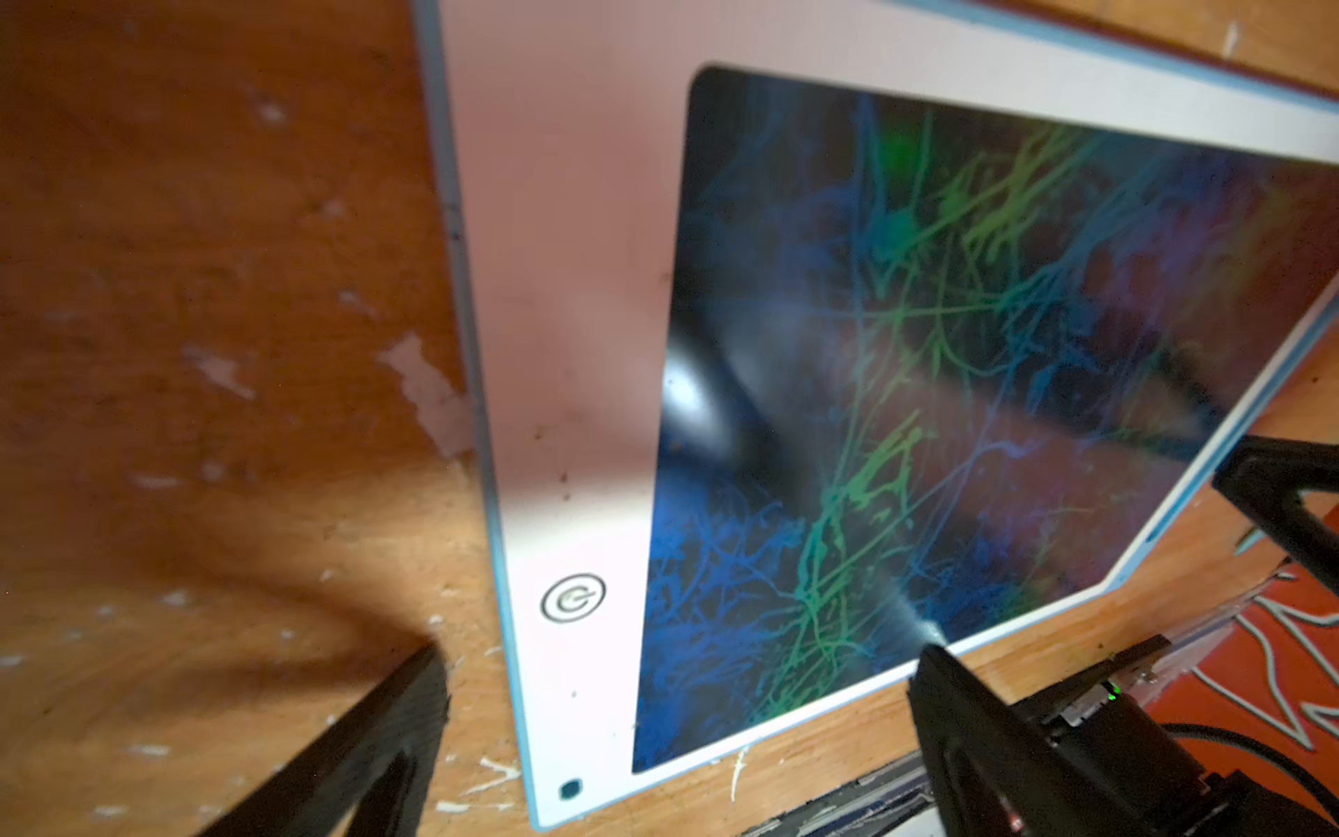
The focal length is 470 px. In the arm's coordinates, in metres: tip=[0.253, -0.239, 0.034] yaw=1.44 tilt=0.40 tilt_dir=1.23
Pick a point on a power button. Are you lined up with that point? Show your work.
Power button: pixel (572, 598)
Going straight down, the gripper lands at: (649, 614)
Gap right in the picture ≈ -0.016 m
Gap up in the picture ≈ 0.013 m
Picture right, in the arm's axes = (cos(yaw), sin(yaw)) = (cos(1.44), sin(1.44)) = (0.130, 0.991)
Picture up, in the arm's axes = (-sin(yaw), cos(yaw)) = (-0.991, 0.130)
Move = gap right × picture right + gap up × picture up = -0.016 × (0.130, 0.991) + 0.013 × (-0.991, 0.130) = (-0.015, -0.014) m
Goal = tip + move = (0.253, -0.239) + (-0.015, -0.014) = (0.238, -0.253) m
Length of the move = √((-0.015)² + (-0.014)²) = 0.021 m
Lined up (within 0.02 m)? 0.021 ≥ 0.02, so no
